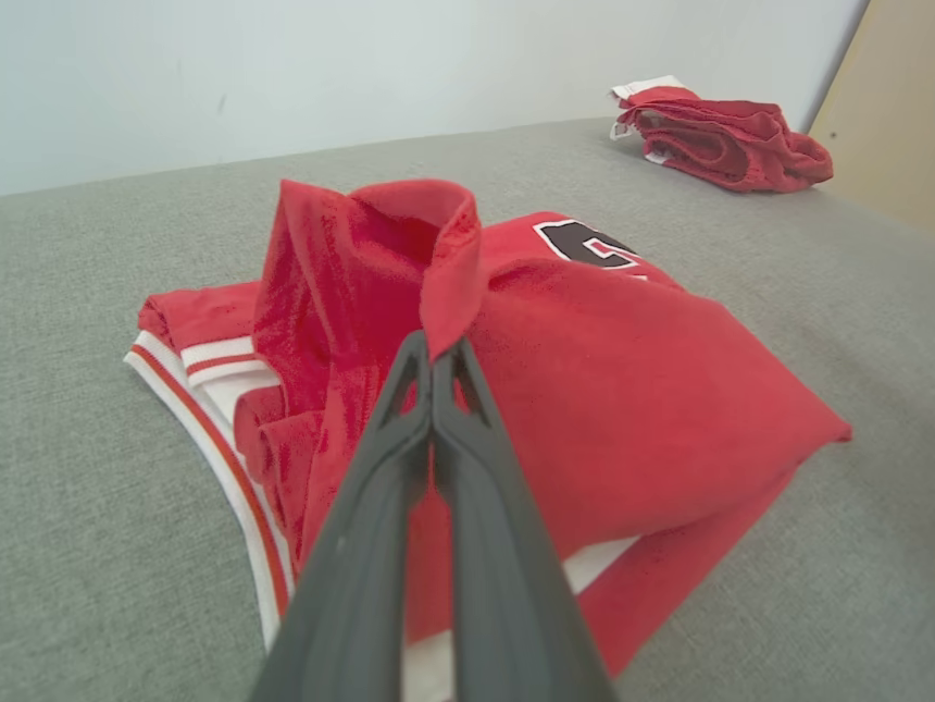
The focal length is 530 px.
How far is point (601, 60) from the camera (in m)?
0.750
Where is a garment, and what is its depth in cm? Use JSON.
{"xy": [731, 143], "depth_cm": 40.6}
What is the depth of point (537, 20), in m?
0.663
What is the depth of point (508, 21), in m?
0.642
